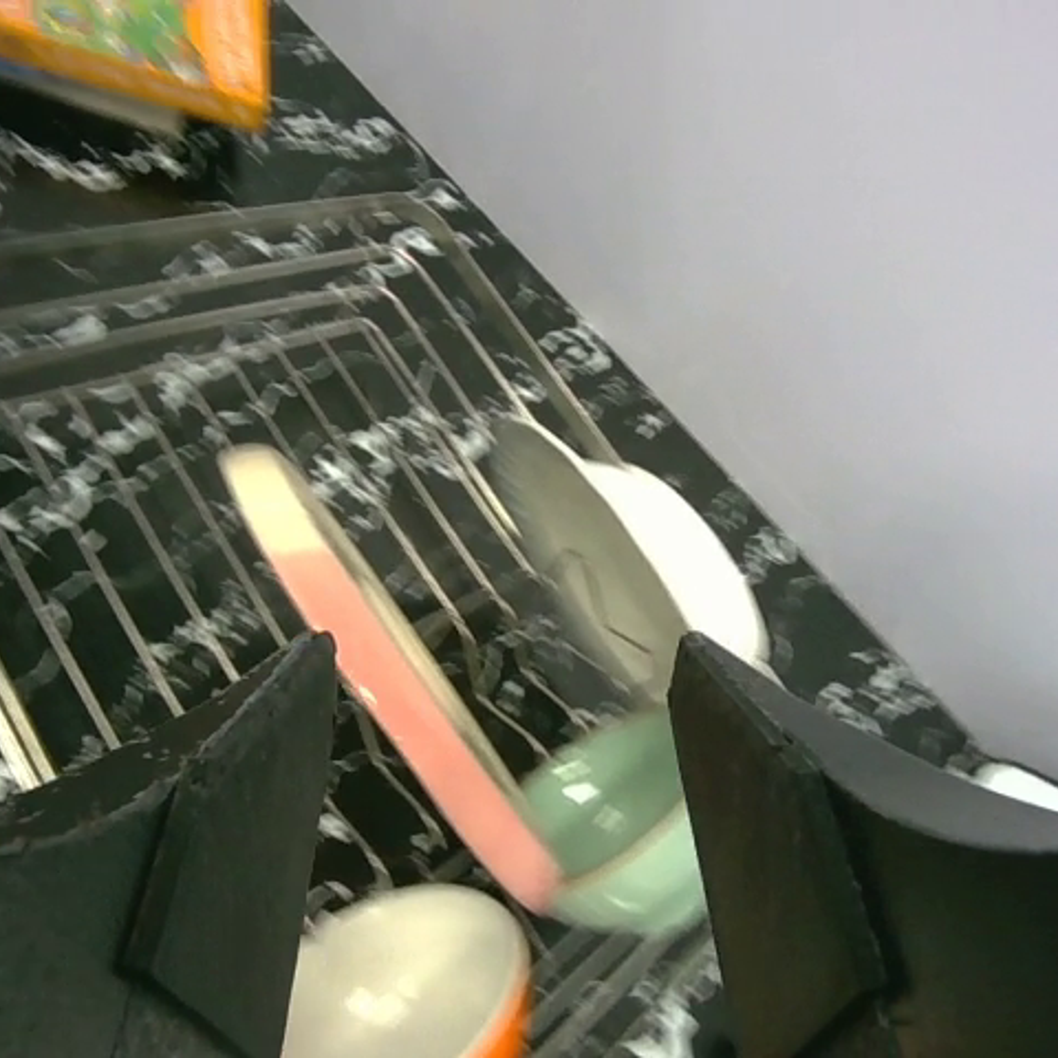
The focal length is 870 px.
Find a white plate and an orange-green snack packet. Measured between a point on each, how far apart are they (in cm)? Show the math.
White plate: at (644, 563), depth ~ 32.6 cm
Orange-green snack packet: at (115, 45), depth ~ 51.9 cm
Difference in the image plane ~ 42.4 cm
Depth difference = 51.9 - 32.6 = 19.3 cm
Distance = sqrt(difference in the image plane**2 + depth difference**2) = sqrt(42.4**2 + 19.3**2) = 46.6 cm
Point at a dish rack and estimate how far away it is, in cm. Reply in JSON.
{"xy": [84, 472], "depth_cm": 44.4}
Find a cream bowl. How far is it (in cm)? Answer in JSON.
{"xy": [402, 988], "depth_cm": 33.5}
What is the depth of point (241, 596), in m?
0.452
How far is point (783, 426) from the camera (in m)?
0.633
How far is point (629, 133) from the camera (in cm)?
59.2
